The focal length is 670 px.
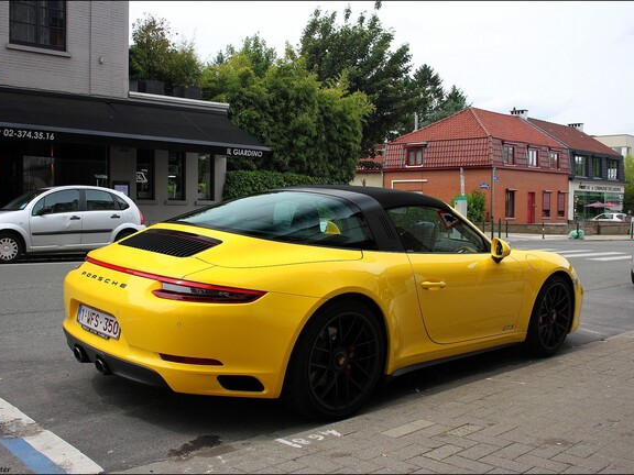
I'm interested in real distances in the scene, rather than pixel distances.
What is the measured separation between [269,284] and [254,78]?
2153 cm

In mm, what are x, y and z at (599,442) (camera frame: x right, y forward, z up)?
(1601, 3812, -1164)

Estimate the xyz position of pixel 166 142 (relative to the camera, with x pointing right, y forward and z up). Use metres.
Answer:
(-4.23, 18.70, 2.68)

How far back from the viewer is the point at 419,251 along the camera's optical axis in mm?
4923

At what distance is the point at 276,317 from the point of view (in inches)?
150

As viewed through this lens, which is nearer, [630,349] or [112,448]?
[112,448]

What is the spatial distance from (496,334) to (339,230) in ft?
5.79

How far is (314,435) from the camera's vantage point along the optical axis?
388cm

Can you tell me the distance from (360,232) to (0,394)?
2708mm

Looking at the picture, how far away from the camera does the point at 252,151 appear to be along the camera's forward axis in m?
20.7

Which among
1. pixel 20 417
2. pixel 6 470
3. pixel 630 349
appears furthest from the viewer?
pixel 630 349

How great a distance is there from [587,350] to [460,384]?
2.04 m

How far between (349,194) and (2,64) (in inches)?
625

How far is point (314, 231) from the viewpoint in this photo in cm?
447

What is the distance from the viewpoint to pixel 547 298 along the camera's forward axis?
19.8ft

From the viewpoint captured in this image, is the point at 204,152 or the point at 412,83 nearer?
the point at 204,152

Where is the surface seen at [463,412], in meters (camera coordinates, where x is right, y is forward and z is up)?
(0.94, 4.31, -1.13)

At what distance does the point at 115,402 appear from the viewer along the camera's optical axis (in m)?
4.45

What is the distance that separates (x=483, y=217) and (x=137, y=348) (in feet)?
136

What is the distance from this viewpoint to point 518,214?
46582 millimetres

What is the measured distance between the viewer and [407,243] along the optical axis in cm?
486

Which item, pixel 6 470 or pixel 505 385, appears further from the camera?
pixel 505 385

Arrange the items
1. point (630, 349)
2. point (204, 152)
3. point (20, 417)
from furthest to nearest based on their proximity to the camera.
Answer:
point (204, 152) → point (630, 349) → point (20, 417)
